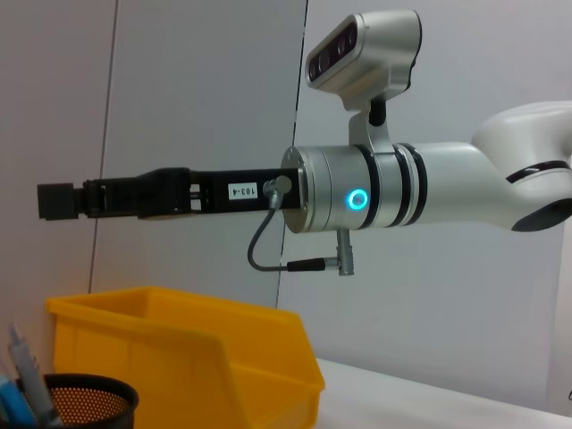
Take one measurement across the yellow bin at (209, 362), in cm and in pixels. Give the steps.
True span ~ 23.1 cm
Edge pixels: (54, 357), (314, 357)
Span in pixels = 314 - 54 = 260 px
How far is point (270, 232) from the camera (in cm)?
85.2
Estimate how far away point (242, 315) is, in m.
0.541
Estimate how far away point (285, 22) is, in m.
0.842
